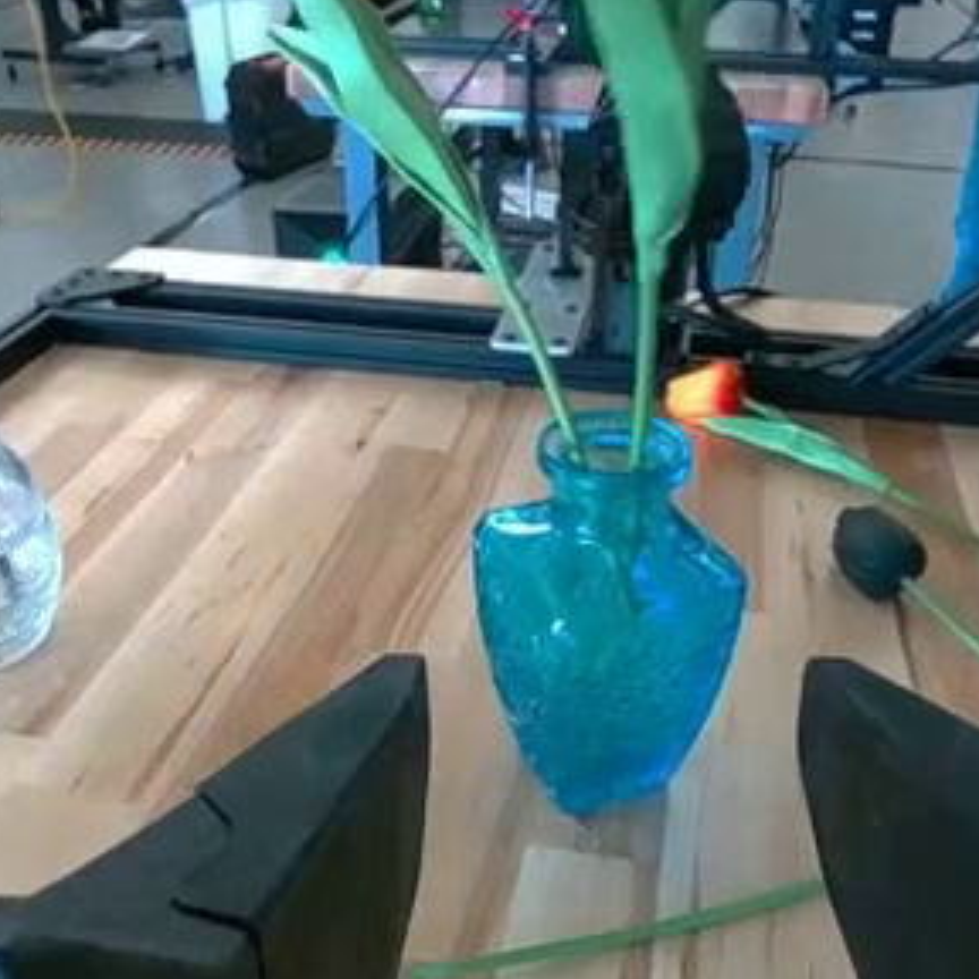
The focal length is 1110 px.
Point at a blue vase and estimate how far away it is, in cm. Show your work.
Pixel: (606, 582)
Endpoints: (486, 647), (735, 565)
Span in pixels = sqrt((735 - 486)^2 + (647 - 565)^2) = 262 px
Physical span ≈ 8.2 cm
Depth = focal length * physical span / span in pixels = 1110 * 8.2 / 262 = 34.7 cm
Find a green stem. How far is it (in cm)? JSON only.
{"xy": [447, 970], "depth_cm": 31.8}
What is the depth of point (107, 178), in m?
4.134
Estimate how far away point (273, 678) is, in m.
0.428
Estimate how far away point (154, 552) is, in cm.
50.2
